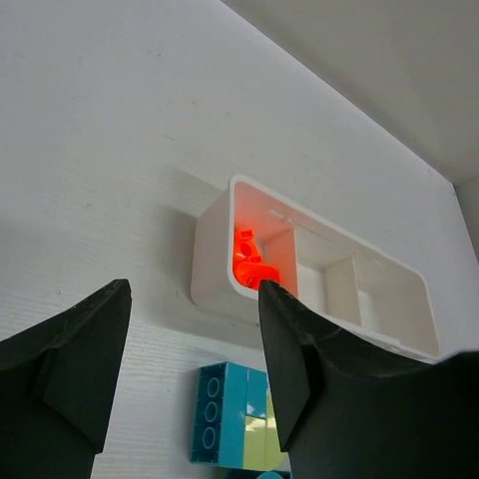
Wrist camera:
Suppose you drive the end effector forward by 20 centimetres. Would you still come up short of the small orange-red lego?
Nope.
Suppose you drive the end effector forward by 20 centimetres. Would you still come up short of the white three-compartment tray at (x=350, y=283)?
Nope.
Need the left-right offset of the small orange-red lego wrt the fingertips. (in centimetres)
The lateral offset of the small orange-red lego from the gripper fingertips is 3.6 centimetres right.
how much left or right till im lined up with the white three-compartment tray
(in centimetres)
Lining my fingers up with the white three-compartment tray takes a sideways move of 14.0 centimetres right.
